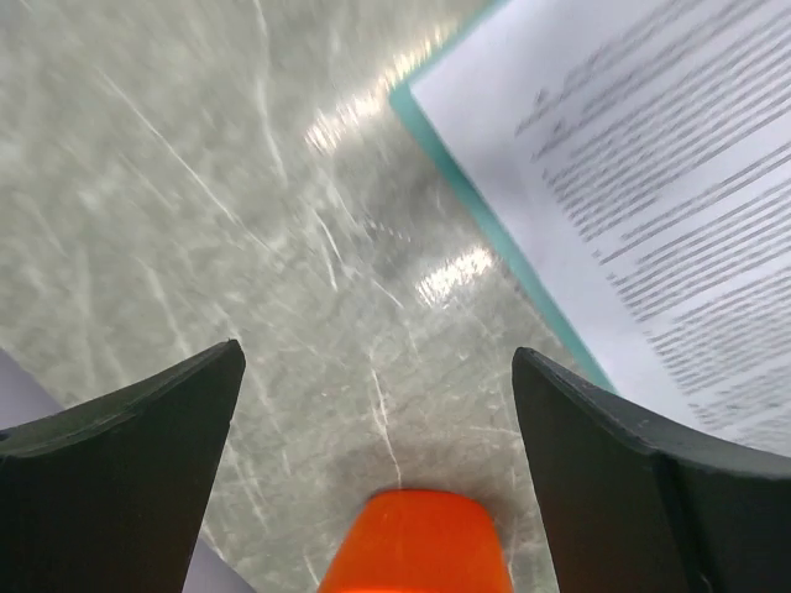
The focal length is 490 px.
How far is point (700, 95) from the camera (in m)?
0.18
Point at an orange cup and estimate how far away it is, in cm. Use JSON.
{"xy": [414, 544], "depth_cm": 24.5}
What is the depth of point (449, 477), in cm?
28.2
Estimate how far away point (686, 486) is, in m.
0.06
